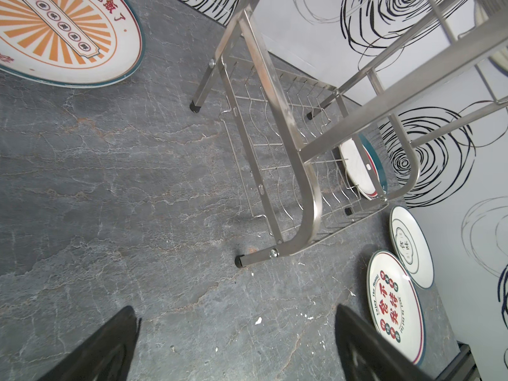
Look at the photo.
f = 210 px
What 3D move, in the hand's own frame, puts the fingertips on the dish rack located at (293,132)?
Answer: 5.1 centimetres to the right, then 4.8 centimetres up, then 12.7 centimetres forward
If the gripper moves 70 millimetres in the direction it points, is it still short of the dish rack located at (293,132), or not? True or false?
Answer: True
